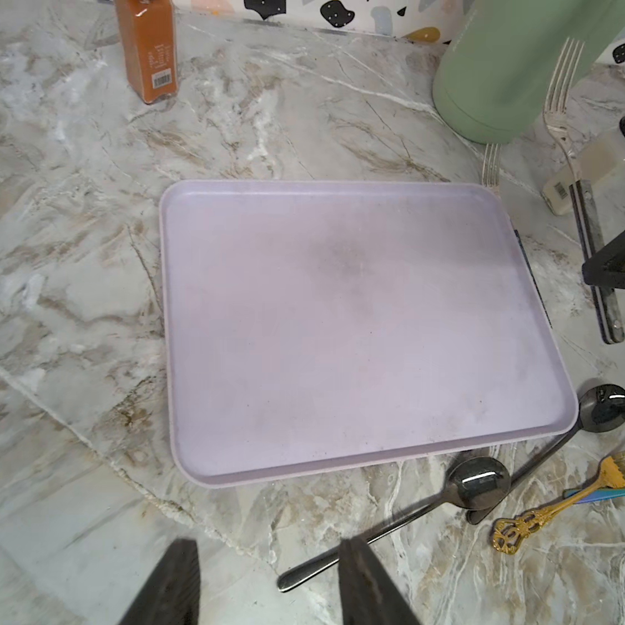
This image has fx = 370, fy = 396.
The distance between the lens and the tray is 34.0 cm.
The true width of the tray is 26.9 cm.
From the lens, the likeliest spoon at (x=477, y=481) is about 30.2 cm away.
